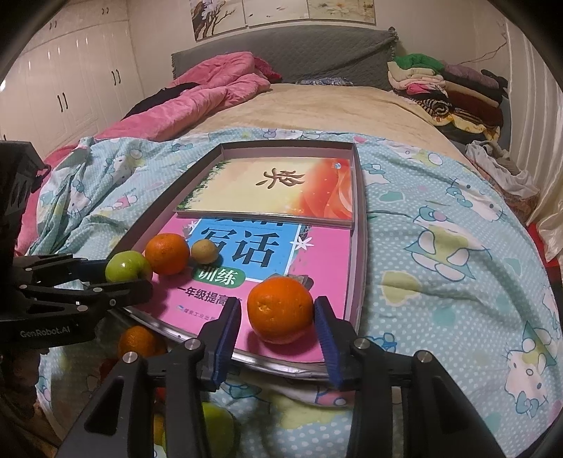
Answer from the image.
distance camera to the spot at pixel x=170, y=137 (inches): 20.5
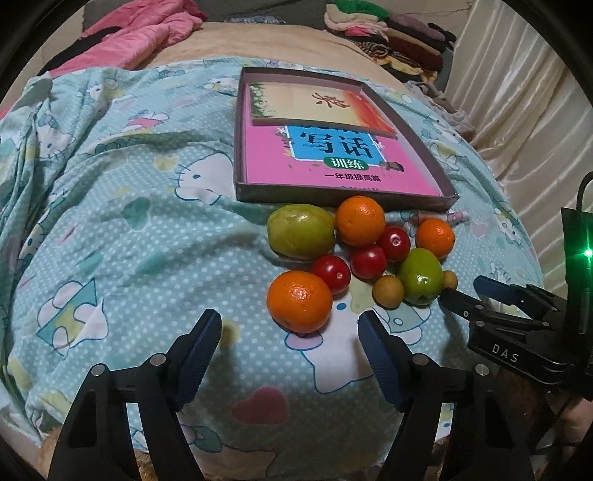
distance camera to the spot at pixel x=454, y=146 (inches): 13.2
